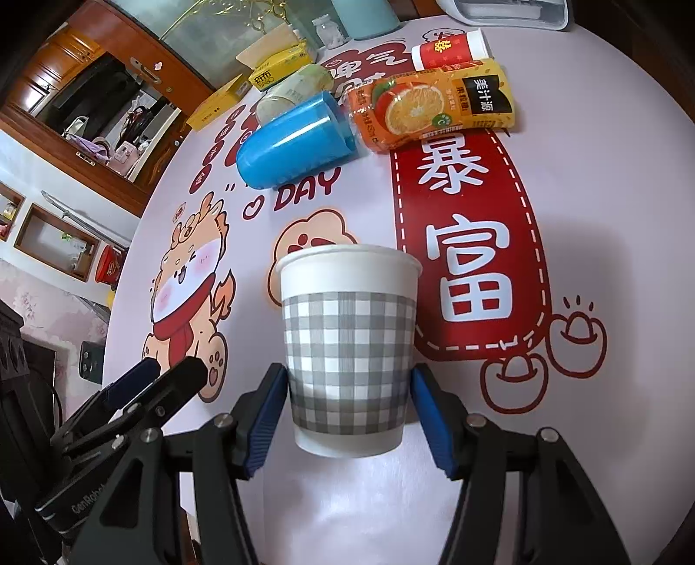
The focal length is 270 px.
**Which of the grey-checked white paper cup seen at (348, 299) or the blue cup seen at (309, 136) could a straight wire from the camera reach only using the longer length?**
the blue cup

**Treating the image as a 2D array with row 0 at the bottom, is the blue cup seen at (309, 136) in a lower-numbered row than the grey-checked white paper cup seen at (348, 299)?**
no

